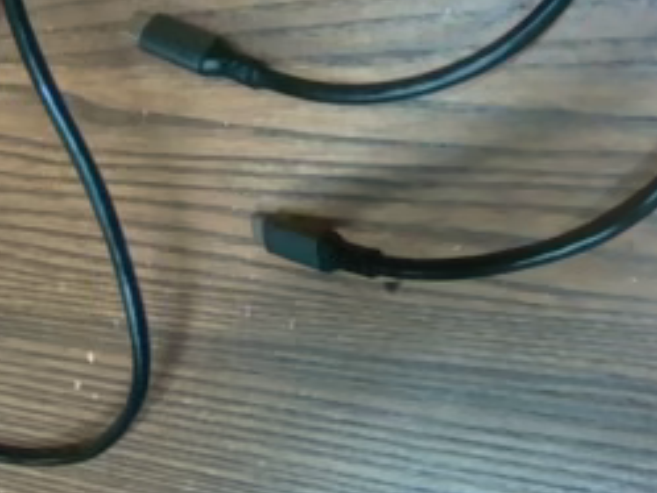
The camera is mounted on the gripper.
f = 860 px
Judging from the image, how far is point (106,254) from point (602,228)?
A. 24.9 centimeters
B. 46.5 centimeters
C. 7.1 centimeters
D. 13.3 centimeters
D
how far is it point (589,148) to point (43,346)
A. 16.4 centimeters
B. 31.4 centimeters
A
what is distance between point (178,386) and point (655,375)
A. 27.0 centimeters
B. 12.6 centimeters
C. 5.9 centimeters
B
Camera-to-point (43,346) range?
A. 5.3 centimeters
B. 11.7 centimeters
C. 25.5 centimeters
C
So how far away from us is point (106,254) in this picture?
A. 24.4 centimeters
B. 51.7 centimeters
A
